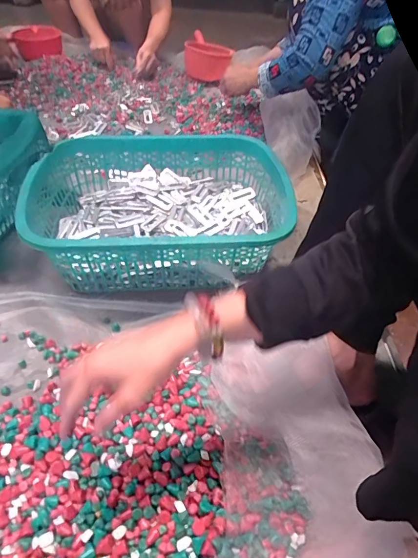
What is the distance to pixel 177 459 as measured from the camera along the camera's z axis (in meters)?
0.489

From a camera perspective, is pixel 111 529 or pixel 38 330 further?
pixel 38 330

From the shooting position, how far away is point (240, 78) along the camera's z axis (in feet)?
3.835

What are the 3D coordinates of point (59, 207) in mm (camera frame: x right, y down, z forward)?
(-311, -148, 801)

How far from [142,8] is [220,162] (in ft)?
4.199

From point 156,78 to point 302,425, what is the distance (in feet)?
4.853

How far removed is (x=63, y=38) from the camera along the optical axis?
1.615 m

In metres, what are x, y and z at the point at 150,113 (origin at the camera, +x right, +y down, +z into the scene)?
(-0.199, -0.559, 1.303)

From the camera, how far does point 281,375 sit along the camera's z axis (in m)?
0.537

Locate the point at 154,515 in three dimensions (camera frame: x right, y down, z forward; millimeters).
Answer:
(-63, 269, 438)

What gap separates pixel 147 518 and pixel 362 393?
12.51 inches

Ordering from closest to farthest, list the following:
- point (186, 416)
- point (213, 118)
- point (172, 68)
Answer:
1. point (186, 416)
2. point (213, 118)
3. point (172, 68)

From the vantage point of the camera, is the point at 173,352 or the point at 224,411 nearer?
the point at 173,352

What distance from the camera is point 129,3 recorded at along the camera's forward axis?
1694mm

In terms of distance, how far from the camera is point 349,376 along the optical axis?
51.0 cm

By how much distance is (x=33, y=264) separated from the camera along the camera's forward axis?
78.5cm

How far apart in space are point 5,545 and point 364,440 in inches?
16.35

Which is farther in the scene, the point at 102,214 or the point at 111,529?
the point at 102,214

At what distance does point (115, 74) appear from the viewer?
155.5cm

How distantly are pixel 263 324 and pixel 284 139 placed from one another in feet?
2.546

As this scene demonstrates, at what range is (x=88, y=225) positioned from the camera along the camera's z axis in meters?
0.752

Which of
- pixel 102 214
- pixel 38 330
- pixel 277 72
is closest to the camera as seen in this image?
pixel 38 330

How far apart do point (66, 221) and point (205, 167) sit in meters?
0.332
